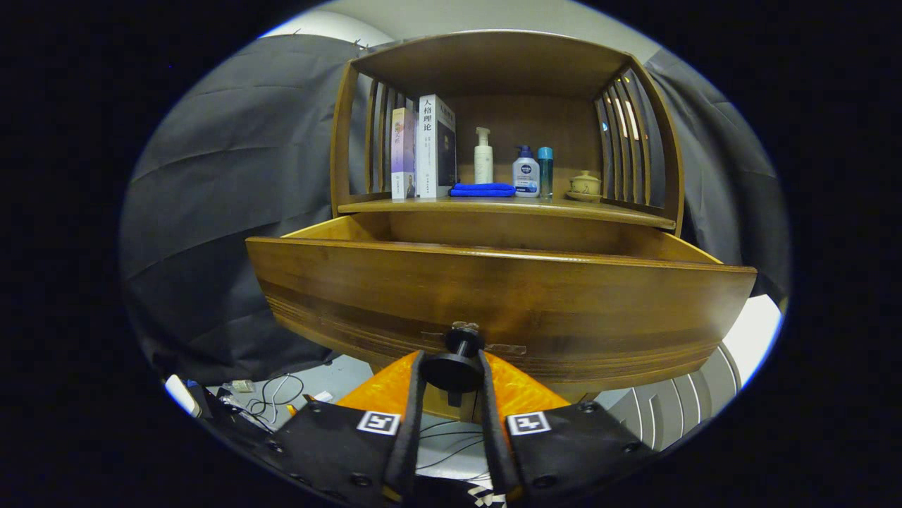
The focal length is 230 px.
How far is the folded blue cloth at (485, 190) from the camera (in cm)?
47.0
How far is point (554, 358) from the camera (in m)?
0.147
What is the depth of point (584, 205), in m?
0.325
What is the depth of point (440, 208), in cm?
30.0
